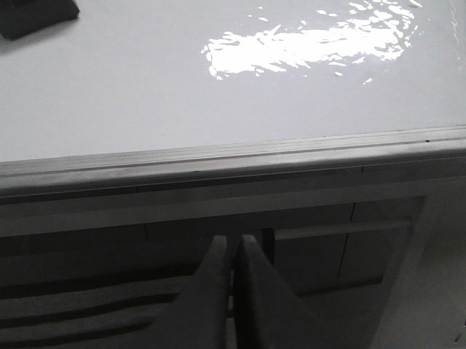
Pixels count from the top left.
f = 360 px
the black eraser lateral displacement = 13.5 centimetres left
fingertips to the black eraser along approach axis = 15.9 centimetres
the black eraser up/down offset (gripper frame) = 7.6 centimetres up
